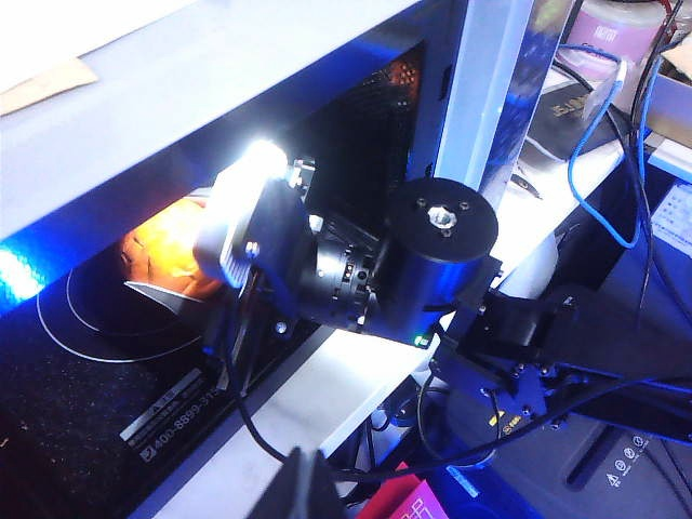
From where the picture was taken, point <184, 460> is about 0.305 m away.
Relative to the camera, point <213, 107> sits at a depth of 0.155 m.
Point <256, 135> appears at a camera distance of 0.172 m.
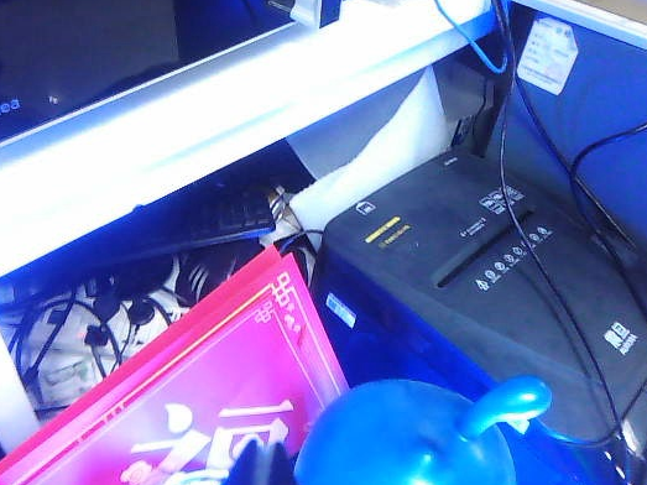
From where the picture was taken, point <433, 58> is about 0.745 m away.
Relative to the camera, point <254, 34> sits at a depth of 0.511 m.
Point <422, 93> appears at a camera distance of 0.774 m.
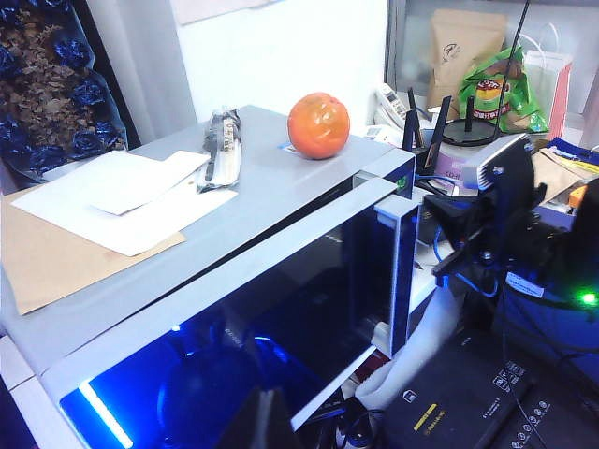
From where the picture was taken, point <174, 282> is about 0.361 m away.
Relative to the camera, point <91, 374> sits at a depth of 0.290 m.
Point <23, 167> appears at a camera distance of 0.653 m.
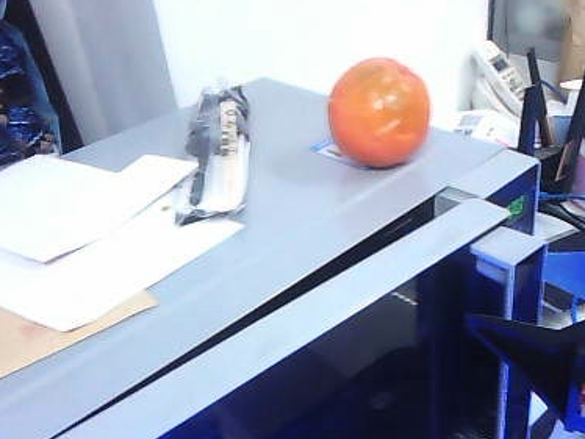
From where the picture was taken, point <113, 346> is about 0.388 m away.
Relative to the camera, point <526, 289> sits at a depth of 0.398 m.
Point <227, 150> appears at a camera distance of 0.561 m.
